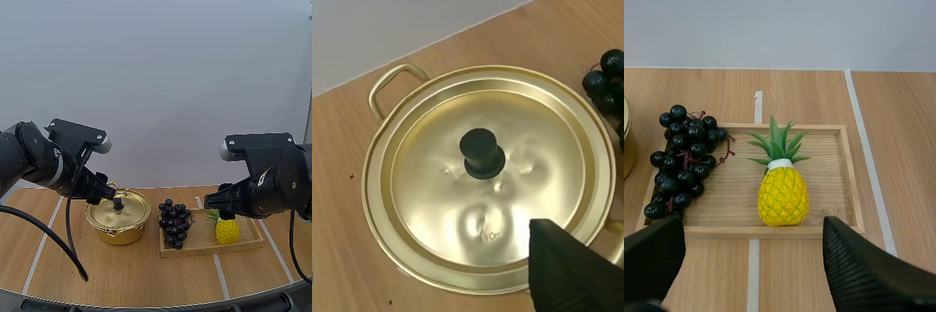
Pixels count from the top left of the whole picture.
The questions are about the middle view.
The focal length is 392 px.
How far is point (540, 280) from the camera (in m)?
0.102
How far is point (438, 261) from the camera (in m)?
0.242
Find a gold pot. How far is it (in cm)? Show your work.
Position in the image: (489, 177)
Edges: (362, 177), (614, 182)
Size in pixels = √((614 − 362)² + (182 − 177)²) = 252 px
Actual size ≈ 16.9 cm
Distance = focal length × actual size ÷ size in pixels = 392 × 16.9 ÷ 252 = 26.3 cm
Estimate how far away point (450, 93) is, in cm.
30.6
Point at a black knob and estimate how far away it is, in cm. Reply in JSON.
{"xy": [483, 151], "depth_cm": 24.2}
